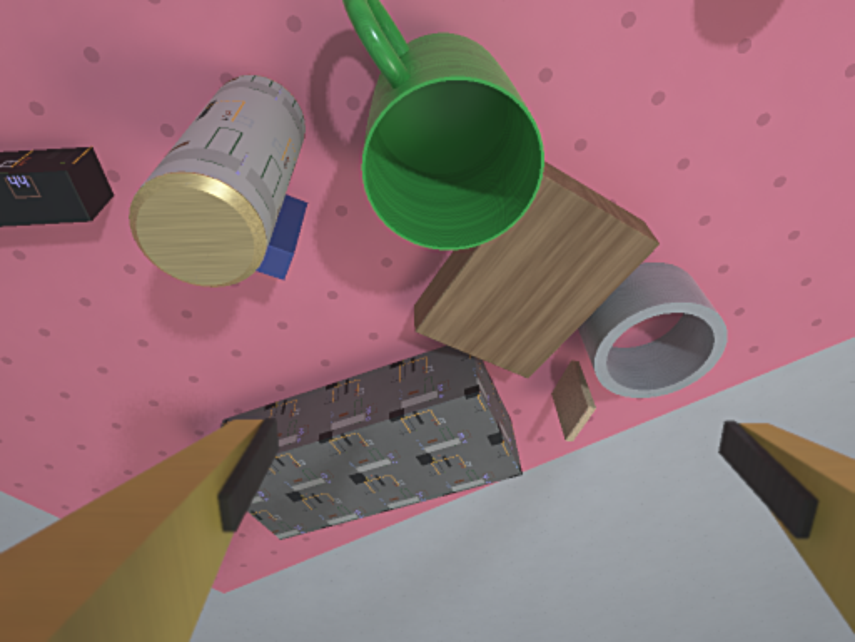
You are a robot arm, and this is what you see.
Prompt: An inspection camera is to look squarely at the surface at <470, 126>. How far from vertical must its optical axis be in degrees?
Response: 0

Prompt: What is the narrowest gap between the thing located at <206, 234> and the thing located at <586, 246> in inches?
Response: 5

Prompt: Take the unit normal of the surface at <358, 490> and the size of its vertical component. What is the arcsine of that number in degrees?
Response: 90

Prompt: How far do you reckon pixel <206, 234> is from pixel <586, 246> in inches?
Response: 9

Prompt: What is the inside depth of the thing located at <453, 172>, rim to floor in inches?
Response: 3

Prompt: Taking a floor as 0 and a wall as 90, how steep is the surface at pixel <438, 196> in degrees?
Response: 88

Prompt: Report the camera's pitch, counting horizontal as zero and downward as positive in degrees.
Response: 50

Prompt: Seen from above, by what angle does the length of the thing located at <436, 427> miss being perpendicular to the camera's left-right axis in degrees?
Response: 71

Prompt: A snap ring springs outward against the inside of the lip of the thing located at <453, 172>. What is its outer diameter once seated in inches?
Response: 3

